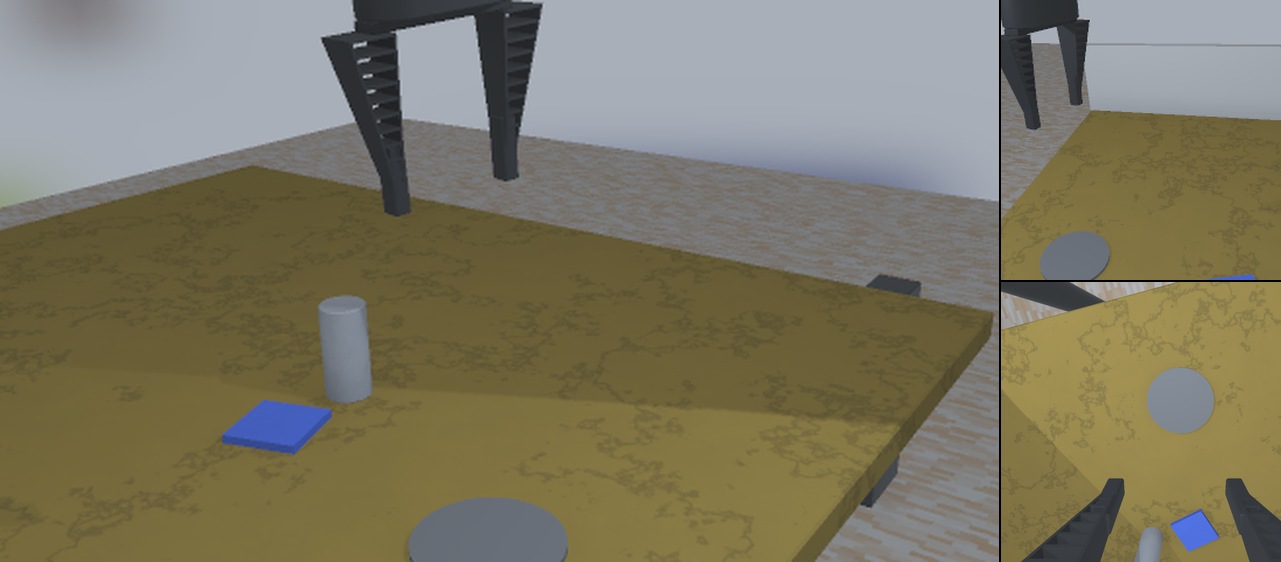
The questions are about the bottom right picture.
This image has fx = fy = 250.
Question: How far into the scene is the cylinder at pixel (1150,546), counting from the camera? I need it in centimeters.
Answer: 41.3

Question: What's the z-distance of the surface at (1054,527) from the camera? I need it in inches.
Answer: 19.6

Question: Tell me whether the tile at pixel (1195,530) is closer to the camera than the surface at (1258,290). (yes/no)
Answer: No

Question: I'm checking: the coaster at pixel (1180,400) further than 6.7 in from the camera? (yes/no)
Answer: Yes

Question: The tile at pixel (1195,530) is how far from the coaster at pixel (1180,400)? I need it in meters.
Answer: 0.233

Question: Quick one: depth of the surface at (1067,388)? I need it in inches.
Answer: 16.3

